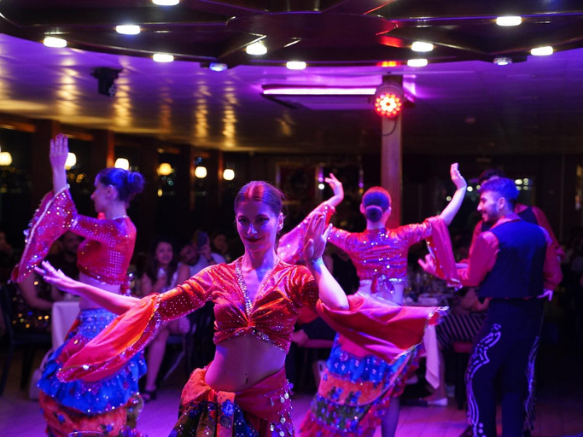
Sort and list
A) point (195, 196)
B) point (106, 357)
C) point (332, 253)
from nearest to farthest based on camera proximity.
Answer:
point (106, 357) → point (332, 253) → point (195, 196)

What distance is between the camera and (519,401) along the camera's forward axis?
4472mm

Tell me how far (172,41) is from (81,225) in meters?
2.05

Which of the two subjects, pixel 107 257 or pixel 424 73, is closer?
pixel 107 257

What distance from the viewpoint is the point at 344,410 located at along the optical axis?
438 centimetres

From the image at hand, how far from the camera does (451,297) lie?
23.6 feet

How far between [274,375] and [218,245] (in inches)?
261

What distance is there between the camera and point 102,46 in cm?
536

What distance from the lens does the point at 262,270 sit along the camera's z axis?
102 inches

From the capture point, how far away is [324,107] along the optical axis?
8.56m

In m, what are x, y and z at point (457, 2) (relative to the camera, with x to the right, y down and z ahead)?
(0.93, -1.20, 4.39)

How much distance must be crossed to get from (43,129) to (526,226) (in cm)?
876

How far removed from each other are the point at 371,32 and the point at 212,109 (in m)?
5.61

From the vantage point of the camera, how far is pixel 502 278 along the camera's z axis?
4374 mm

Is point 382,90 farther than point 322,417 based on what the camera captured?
Yes

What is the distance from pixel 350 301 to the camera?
266cm

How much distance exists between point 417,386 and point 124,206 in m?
3.51

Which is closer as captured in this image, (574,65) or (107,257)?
(107,257)

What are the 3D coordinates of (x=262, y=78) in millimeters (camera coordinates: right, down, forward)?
(-261, -1265, 7098)

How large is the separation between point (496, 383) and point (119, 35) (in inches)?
168

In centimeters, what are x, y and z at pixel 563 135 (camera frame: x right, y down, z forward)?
(437, -134, 1265)

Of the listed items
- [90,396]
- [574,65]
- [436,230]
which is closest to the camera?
[90,396]

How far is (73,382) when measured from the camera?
3.85 meters
